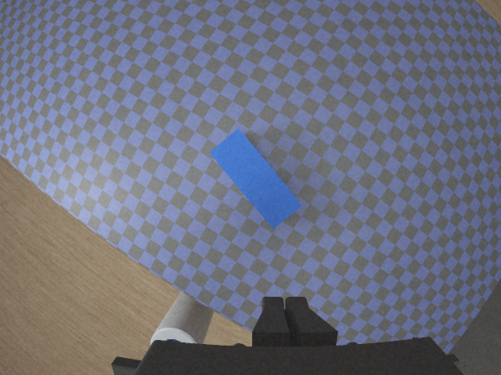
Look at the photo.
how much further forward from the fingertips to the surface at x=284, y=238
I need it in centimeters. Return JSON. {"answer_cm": 31}
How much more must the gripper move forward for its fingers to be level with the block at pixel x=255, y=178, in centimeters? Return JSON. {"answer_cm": 25}
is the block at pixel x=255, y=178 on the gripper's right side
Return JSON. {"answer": false}
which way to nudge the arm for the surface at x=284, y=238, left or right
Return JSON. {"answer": "right"}
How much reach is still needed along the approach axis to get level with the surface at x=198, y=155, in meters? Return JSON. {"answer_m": 0.31}
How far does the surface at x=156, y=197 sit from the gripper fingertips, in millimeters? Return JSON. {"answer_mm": 361}
